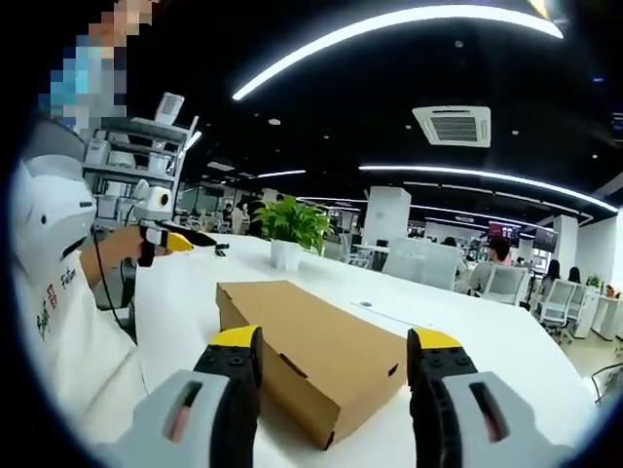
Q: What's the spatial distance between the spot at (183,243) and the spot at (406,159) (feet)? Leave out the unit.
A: 12.8
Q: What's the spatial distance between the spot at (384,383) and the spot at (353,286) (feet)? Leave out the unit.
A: 2.2
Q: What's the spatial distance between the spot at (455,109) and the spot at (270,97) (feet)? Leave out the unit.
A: 8.0
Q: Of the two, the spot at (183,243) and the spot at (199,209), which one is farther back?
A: spot at (199,209)
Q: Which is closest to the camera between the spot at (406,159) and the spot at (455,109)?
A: spot at (455,109)
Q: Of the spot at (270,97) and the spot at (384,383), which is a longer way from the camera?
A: spot at (270,97)
